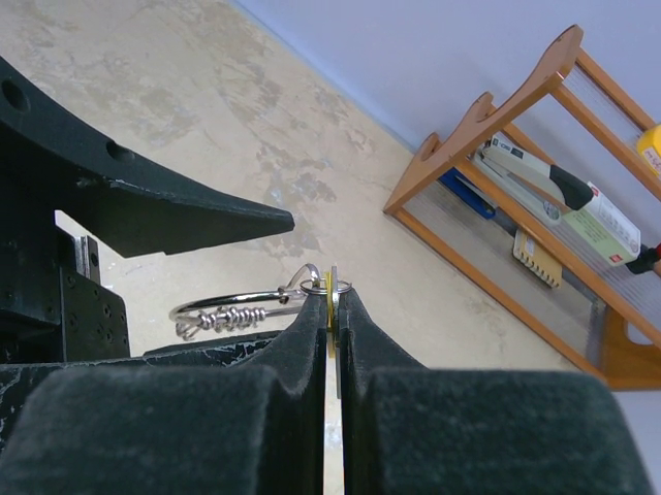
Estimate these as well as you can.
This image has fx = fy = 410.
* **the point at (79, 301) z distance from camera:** 13.7 centimetres
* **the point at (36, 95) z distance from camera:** 11.0 centimetres
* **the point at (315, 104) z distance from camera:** 64.0 centimetres
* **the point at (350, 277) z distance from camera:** 54.6 centimetres
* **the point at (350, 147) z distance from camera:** 63.6 centimetres
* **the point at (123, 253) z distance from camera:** 17.2 centimetres
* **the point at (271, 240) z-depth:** 51.6 centimetres
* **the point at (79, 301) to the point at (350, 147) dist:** 54.2 centimetres
